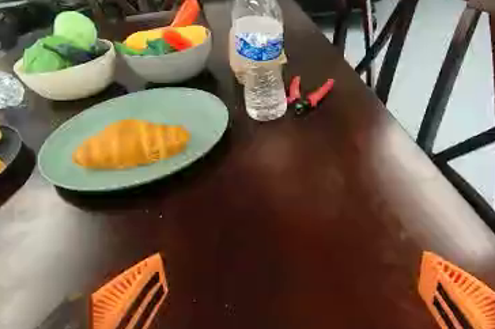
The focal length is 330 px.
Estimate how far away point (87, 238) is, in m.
0.333
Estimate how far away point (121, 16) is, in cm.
96.9
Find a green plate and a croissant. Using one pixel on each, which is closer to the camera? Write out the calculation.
Green plate: at (203, 117), depth ≈ 47.8 cm
Croissant: at (131, 146), depth ≈ 40.1 cm
Comparison: 40.1 < 47.8
Answer: croissant
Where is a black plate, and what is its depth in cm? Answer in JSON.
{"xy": [11, 148], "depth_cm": 45.4}
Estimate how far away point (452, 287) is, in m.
0.146
